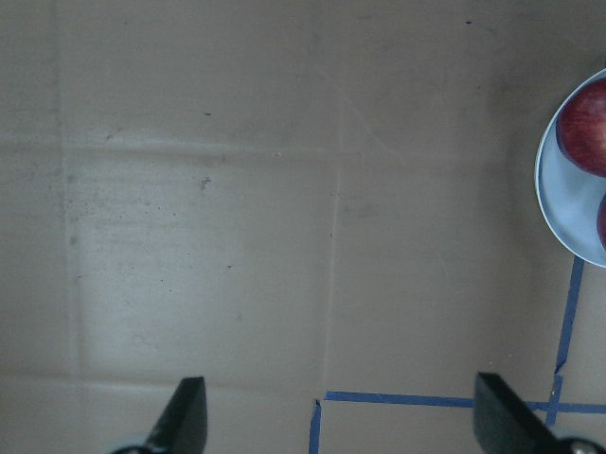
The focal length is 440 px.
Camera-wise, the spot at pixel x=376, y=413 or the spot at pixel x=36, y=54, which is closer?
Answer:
the spot at pixel x=36, y=54
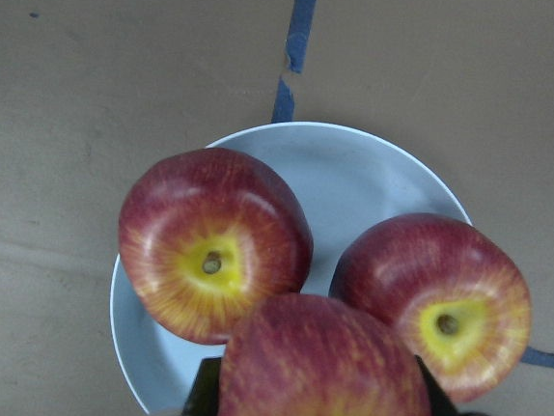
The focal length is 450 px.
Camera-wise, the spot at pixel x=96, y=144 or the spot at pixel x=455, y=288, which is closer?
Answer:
the spot at pixel x=455, y=288
